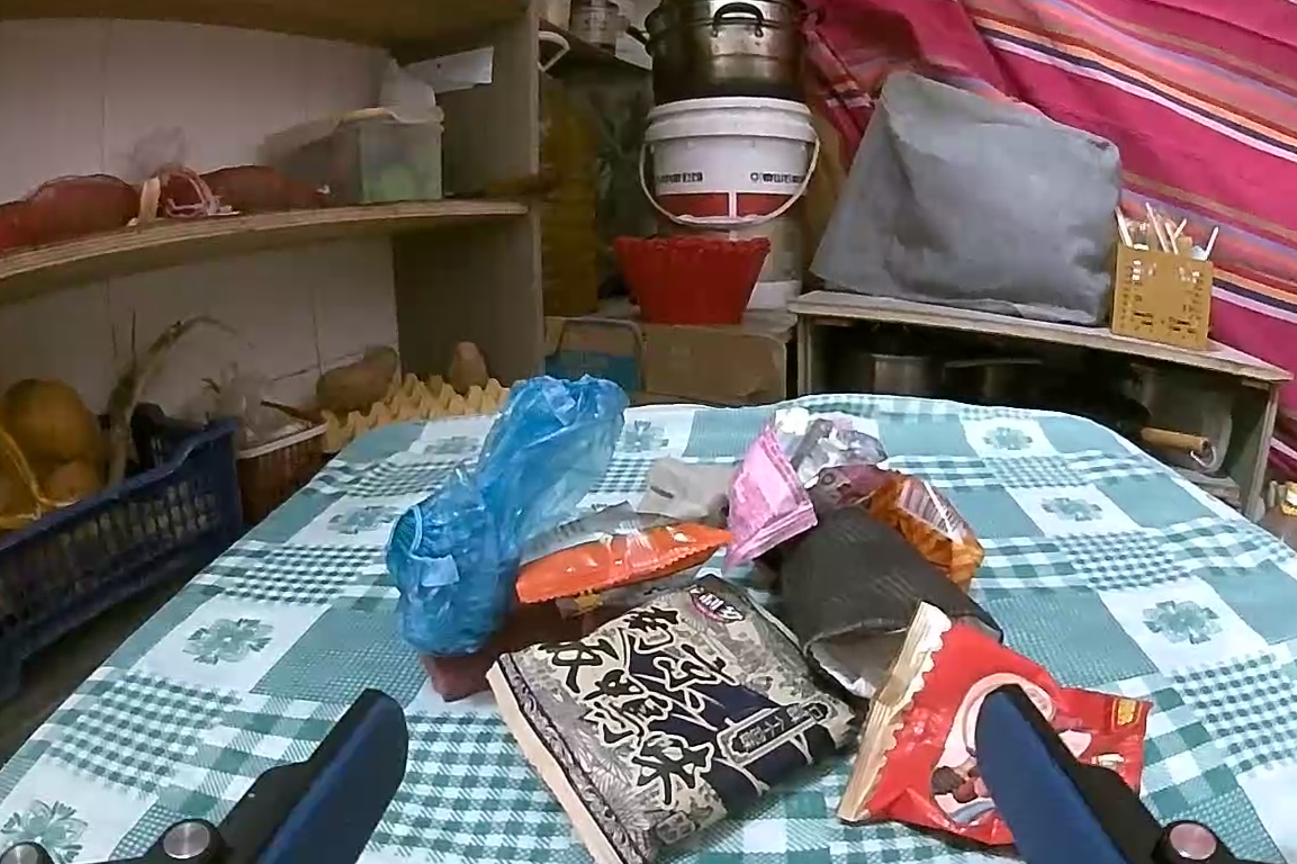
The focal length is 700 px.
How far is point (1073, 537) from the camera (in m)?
0.384
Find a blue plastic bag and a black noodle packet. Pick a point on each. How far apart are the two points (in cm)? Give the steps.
Blue plastic bag: at (509, 506), depth: about 25.4 cm
Black noodle packet: at (677, 720), depth: about 21.3 cm
Offset across the image: about 9.3 cm
Depth offset = 25.4 - 21.3 = 4.1 cm
Total distance = sqrt(offset across the image^2 + depth offset^2) = sqrt(9.3^2 + 4.1^2) = 10.2 cm
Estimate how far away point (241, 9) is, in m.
0.532
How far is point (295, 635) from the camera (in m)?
0.297
